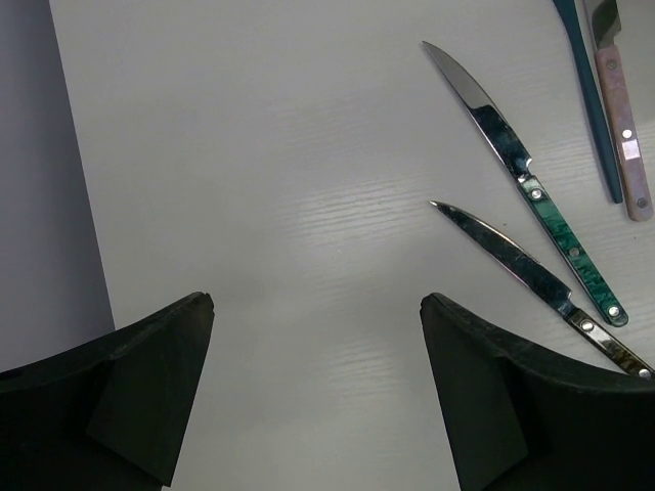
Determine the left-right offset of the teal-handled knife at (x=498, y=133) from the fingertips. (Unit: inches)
4.8 inches to the right
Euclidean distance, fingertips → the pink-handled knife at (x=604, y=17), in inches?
10.7 inches
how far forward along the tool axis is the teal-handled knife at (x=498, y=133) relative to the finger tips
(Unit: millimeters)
154 millimeters
